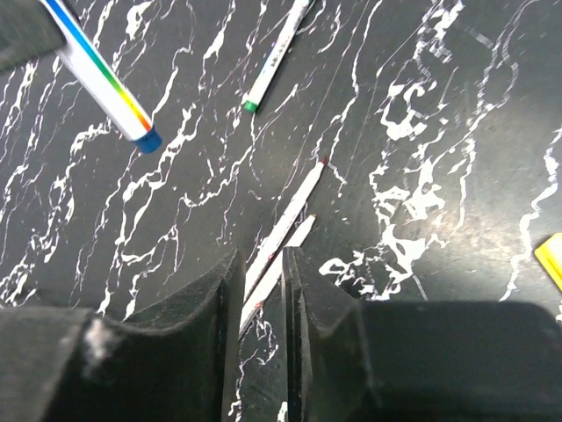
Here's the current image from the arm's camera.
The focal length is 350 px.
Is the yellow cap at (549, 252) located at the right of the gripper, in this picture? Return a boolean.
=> true
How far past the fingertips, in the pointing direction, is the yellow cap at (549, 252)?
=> approximately 1.7 centimetres
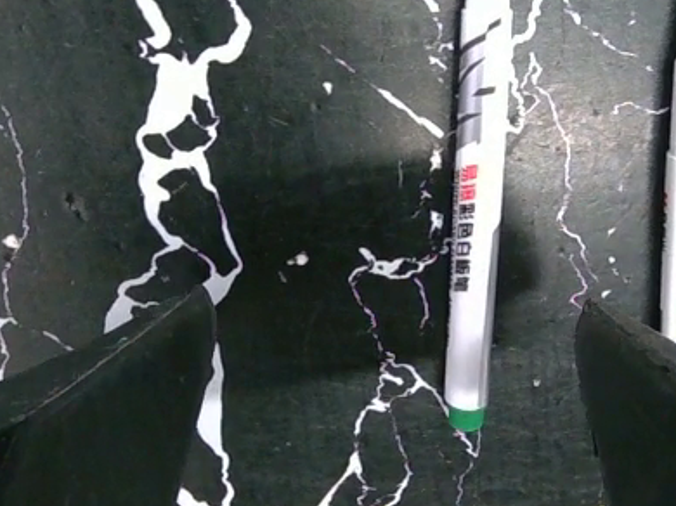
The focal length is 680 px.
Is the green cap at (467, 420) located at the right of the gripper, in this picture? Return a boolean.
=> true
